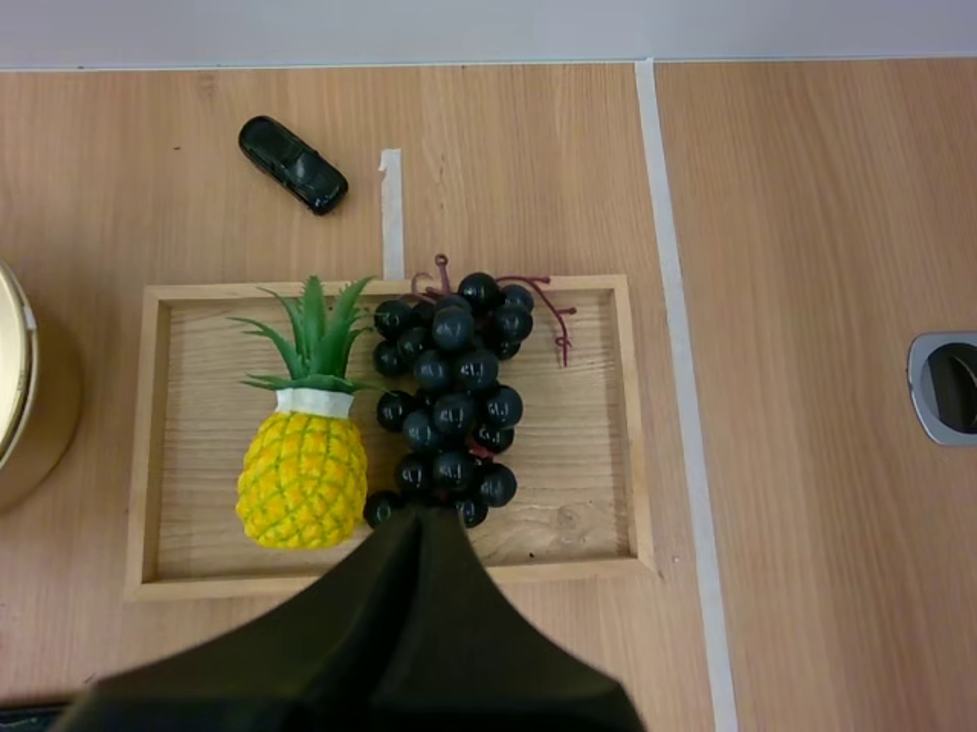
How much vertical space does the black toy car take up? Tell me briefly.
I'd say 0.9 inches.
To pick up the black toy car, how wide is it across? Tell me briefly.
Looks like 1.0 inches.
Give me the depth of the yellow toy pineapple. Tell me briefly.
I'd say 10.2 inches.
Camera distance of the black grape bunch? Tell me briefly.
10.6 inches from the camera.
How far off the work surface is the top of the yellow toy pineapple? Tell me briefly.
Its top is 2.6 inches up.
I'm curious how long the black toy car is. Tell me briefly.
Best guess, 2.7 inches.
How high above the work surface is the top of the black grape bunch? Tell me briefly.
Its top is 2.8 inches up.
